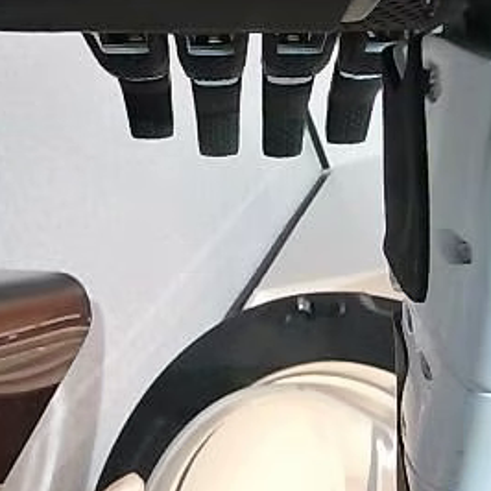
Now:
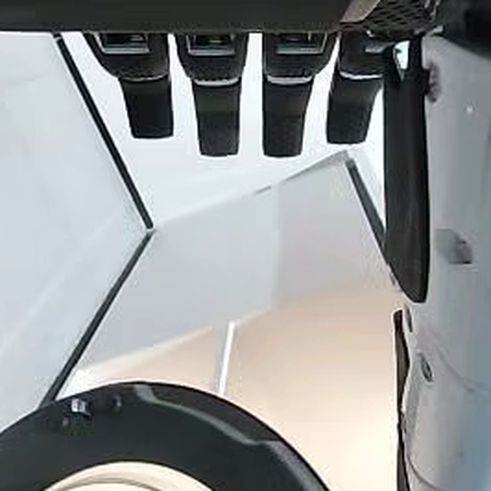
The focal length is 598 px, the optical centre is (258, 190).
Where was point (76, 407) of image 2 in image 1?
[302, 305]
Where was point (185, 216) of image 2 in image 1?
[363, 159]
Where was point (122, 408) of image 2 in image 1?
[345, 313]
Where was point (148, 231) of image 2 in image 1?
[324, 172]
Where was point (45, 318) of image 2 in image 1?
[233, 238]
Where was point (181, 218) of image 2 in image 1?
[359, 161]
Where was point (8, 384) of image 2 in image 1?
[201, 293]
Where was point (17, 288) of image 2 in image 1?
[212, 208]
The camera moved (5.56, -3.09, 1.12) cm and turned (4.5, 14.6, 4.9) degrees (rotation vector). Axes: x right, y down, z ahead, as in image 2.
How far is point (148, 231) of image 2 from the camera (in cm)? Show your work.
In image 1: (324, 172)
Lens distortion: small
Without the rotation = (324, 172) rotated by (-4.5, -14.6, -4.9) degrees = (171, 220)
Shift in x = 171 - 148 = 23 px
Pixels from centre = 171 - 258 = -87 px
Depth = (focal length · move right - pixels from centre · move ahead) / shift = (598 · 5.56 - (-87) · 1.12) / 23 = (3324.88 - (-97.44)) / 23 = 3422.32 / 23 = 148.8 cm
